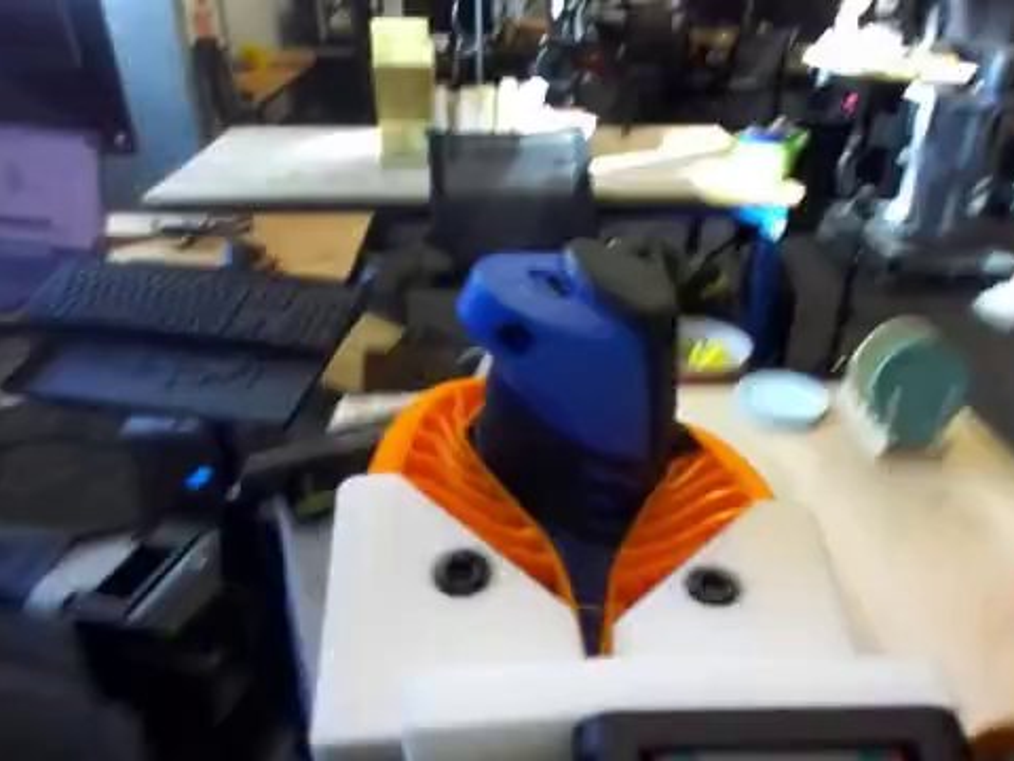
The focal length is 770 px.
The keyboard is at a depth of 105.5 centimeters.
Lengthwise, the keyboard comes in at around 43.8 centimeters.
